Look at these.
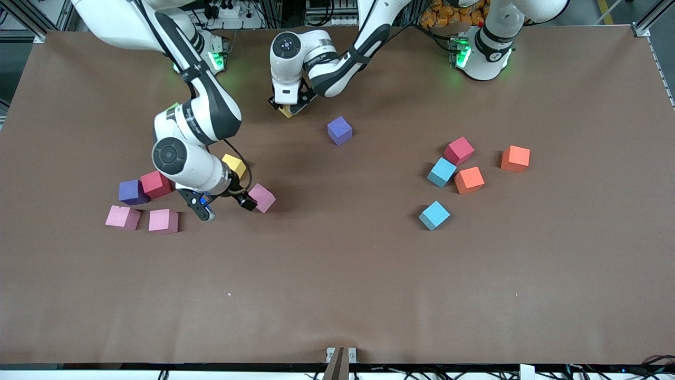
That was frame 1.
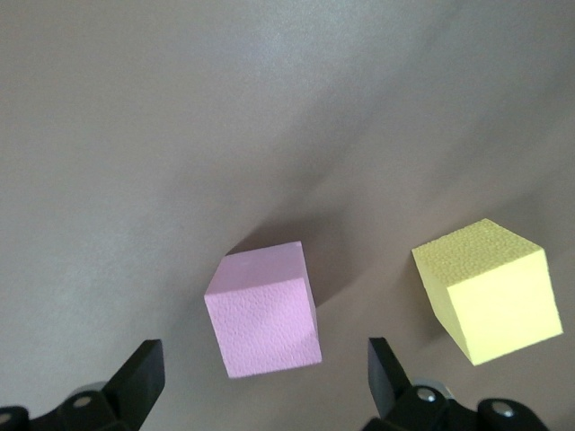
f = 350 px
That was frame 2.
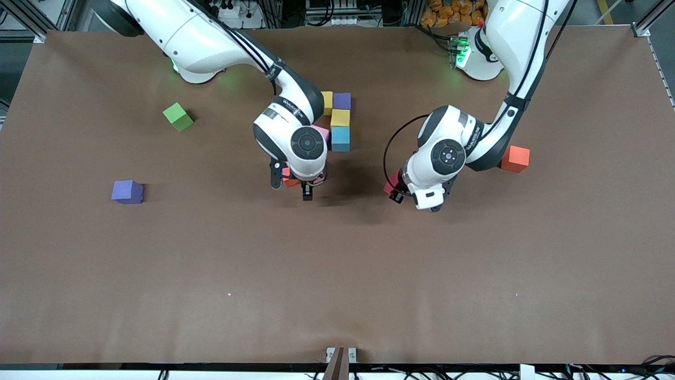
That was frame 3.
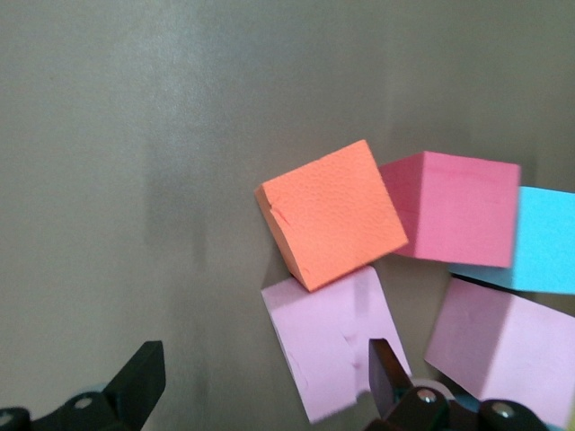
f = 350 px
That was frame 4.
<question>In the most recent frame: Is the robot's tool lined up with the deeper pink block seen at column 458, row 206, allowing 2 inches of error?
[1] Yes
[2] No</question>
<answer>2</answer>
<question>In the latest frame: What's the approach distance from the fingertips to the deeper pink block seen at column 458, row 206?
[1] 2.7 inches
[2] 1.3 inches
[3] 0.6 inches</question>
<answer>2</answer>
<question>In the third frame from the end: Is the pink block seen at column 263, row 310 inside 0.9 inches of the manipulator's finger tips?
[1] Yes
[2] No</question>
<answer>2</answer>
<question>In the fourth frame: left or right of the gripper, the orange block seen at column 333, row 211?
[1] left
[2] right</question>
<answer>2</answer>
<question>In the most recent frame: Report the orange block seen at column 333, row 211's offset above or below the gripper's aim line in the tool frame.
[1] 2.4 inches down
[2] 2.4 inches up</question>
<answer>2</answer>
